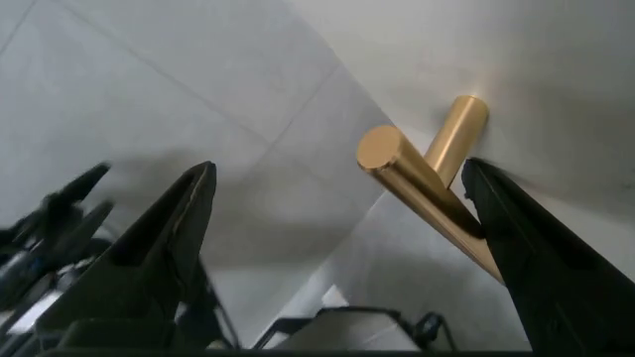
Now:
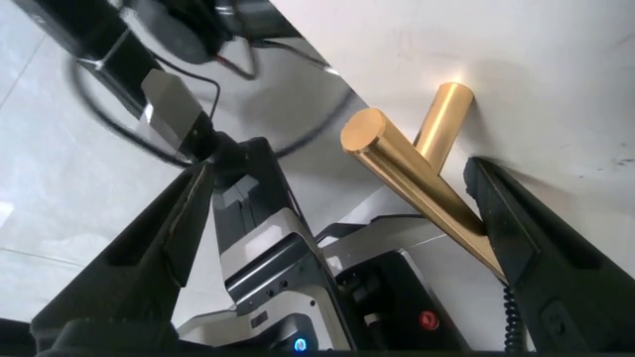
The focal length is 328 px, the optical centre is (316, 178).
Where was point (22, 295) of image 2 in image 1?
out of view
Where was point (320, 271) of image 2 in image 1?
out of view
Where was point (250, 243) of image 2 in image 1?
out of view
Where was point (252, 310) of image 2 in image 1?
out of view
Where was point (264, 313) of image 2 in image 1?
out of view
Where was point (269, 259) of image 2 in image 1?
out of view
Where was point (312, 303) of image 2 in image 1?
out of view
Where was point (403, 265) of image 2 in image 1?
out of view
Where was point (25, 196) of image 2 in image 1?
out of view
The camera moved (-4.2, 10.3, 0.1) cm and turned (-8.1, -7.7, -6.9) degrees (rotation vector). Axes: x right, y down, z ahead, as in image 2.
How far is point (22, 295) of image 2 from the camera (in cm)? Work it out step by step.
Match in image 1: out of view, so can't triangulate
Estimated depth ≈ 100.2 cm
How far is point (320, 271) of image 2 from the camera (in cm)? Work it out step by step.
Match in image 1: out of view, so can't triangulate
Estimated depth ≈ 51.3 cm
